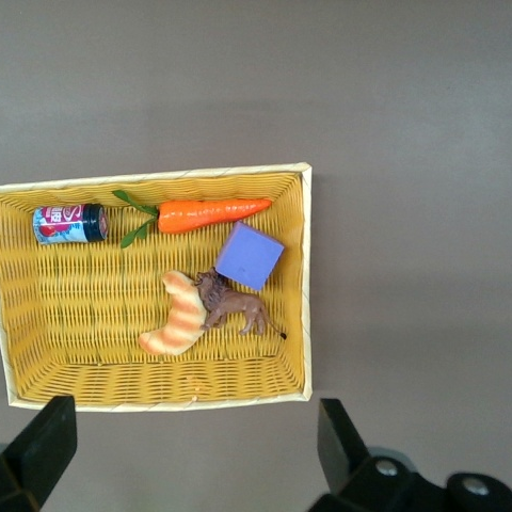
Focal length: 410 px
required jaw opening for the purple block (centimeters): 6.4
